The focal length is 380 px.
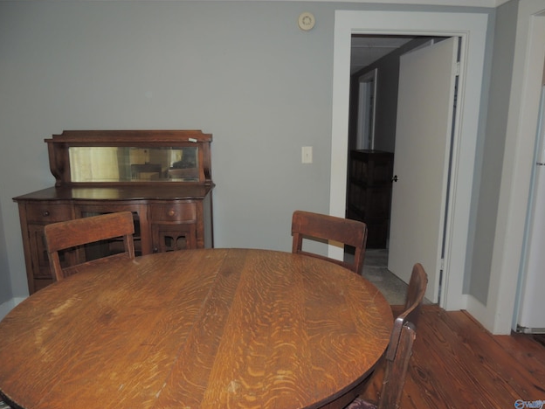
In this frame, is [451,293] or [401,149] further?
[401,149]

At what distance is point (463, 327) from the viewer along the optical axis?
2.64m

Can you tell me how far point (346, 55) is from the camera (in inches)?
101

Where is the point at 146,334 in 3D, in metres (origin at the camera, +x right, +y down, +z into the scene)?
(-0.34, 0.35, 1.03)

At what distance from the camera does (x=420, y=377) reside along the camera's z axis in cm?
210

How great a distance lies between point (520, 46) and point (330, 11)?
1165 mm

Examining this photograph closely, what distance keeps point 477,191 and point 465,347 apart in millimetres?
1059

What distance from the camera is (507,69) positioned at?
7.90 ft

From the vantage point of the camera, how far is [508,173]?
2395mm

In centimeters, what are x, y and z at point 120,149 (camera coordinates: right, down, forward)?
(-105, -38, 264)

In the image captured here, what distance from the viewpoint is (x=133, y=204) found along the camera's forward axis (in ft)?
7.45

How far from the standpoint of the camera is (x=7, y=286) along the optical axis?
2.73m

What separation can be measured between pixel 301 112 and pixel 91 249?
5.45 feet

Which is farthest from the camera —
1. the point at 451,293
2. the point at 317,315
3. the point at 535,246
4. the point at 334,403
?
the point at 451,293

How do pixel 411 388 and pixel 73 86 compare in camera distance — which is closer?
pixel 411 388

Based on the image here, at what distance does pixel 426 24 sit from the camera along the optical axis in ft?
8.35

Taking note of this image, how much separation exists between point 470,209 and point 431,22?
1.31m

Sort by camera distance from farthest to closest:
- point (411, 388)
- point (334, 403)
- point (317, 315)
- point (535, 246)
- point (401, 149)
point (401, 149) → point (535, 246) → point (411, 388) → point (317, 315) → point (334, 403)

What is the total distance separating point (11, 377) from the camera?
85 cm

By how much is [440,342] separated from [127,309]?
2.06 metres

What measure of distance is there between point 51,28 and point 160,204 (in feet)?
4.60

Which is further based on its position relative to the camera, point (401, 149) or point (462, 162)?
point (401, 149)

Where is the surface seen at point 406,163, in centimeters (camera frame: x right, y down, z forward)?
(118, -36, 337)
